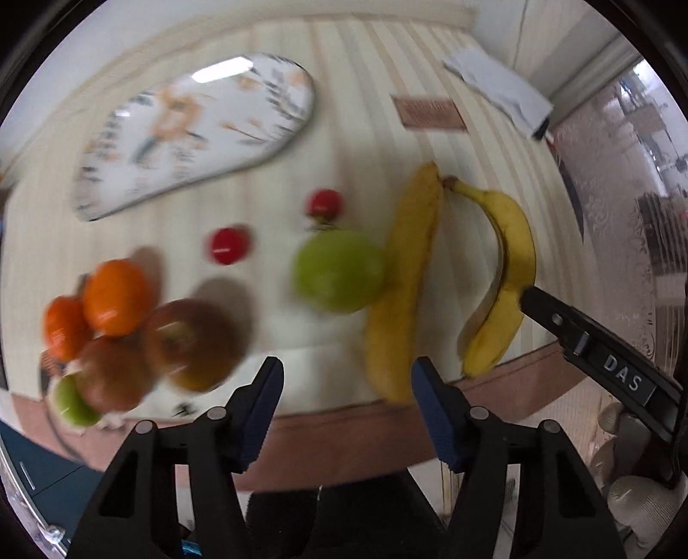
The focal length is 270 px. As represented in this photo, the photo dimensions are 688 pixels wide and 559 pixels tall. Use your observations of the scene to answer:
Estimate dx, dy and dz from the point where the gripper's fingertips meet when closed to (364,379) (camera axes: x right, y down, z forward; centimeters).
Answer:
(1.4, 2.9, 5.5)

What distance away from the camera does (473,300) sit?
19.7cm

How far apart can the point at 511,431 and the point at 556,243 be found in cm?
24.3

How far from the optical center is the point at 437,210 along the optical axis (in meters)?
0.175

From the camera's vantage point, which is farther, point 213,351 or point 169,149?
point 169,149

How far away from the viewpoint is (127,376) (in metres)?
0.135

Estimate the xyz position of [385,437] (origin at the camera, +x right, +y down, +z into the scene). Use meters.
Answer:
(0.031, 0.113, 0.182)

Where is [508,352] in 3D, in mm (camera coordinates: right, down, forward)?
(142, 53, 195)

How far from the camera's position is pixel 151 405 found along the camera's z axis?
0.170 m

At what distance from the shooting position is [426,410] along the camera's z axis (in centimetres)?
9.0

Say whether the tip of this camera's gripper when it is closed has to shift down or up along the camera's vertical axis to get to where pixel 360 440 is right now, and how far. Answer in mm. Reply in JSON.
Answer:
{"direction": "down", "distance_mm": 79}

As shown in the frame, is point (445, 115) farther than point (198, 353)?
Yes

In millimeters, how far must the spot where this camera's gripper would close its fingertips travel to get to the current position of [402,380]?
57

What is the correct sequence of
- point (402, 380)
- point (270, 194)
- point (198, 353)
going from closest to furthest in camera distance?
1. point (198, 353)
2. point (402, 380)
3. point (270, 194)

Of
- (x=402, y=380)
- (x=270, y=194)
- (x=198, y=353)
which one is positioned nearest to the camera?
(x=198, y=353)

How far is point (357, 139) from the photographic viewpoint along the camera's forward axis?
0.658 ft

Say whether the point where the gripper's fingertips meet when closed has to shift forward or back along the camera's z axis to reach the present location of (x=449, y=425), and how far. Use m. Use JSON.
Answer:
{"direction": "back", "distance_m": 0.062}

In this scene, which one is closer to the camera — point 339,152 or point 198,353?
point 198,353

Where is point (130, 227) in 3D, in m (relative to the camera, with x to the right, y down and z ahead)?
(-0.202, -0.060, 0.181)

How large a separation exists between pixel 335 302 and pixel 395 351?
0.052 metres

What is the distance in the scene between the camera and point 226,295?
0.603ft

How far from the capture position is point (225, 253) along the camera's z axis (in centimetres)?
16.6

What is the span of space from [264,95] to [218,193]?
0.356 ft

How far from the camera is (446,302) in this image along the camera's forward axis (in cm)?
19.5

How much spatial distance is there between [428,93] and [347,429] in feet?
1.075

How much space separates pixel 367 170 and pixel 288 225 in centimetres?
7.8

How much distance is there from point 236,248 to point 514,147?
0.293 metres
